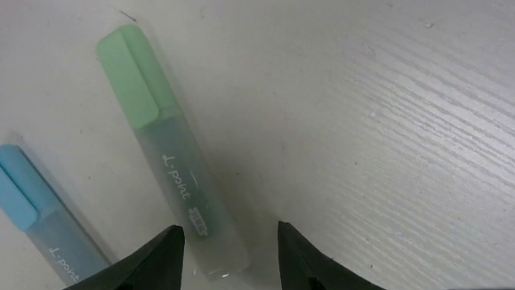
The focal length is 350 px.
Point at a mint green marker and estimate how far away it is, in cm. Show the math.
Pixel: (139, 83)
Opposite edges: (114, 31), (229, 273)
Span in pixels = √((229 - 114)² + (273 - 31)²) = 268 px
Real span ≈ 11.9 cm
Depth = focal length · real span / span in pixels = 350 · 11.9 / 268 = 15.5 cm
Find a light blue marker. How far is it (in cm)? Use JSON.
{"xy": [6, 173], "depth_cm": 17.2}
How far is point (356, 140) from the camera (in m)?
0.143
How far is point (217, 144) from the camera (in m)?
0.158
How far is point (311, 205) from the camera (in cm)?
15.1
